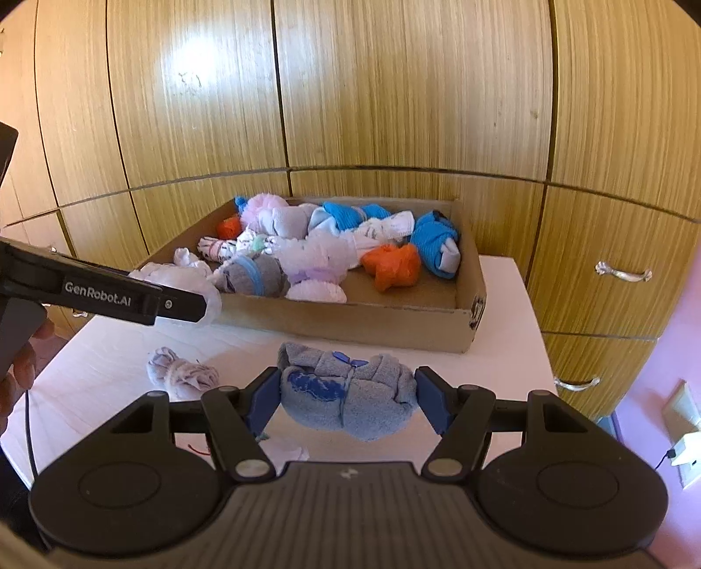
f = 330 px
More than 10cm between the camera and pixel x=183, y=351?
Yes
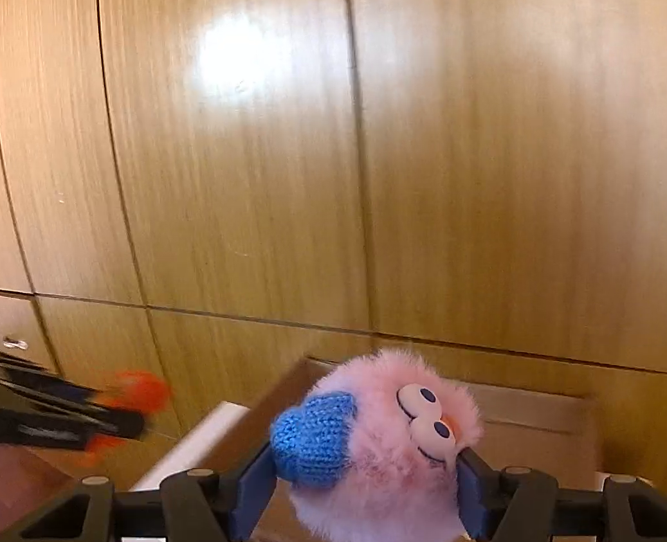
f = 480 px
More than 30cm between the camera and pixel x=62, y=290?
Yes
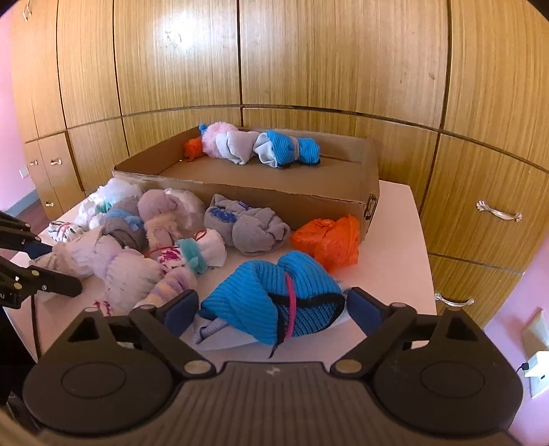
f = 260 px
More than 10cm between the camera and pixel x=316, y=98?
Yes
